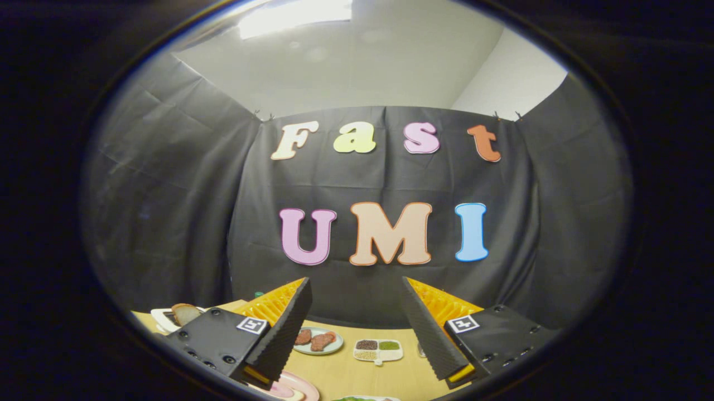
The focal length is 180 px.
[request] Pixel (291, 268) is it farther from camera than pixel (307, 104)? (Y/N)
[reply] N.
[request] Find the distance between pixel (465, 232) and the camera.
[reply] 67.3 centimetres.
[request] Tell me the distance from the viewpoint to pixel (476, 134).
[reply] 77.2 centimetres.
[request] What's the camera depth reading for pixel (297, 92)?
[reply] 156.6 centimetres.
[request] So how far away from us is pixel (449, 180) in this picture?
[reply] 74.1 centimetres.
